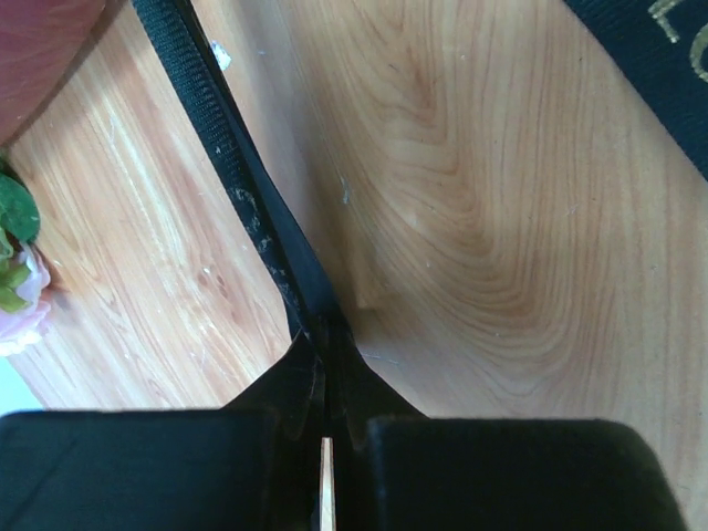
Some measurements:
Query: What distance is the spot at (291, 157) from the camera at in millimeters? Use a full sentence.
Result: The distance from the camera to the spot at (291, 157) is 123 mm.
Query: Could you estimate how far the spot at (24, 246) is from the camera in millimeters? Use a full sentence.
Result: The camera sees the spot at (24, 246) at a depth of 245 mm.
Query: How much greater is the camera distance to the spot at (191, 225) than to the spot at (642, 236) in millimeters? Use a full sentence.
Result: The depth of the spot at (191, 225) exceeds that of the spot at (642, 236) by 75 mm.
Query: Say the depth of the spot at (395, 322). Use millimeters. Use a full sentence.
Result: The spot at (395, 322) is at a depth of 135 mm.
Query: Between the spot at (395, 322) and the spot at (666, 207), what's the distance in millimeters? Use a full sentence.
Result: A string stretched from the spot at (395, 322) to the spot at (666, 207) would measure 71 mm.
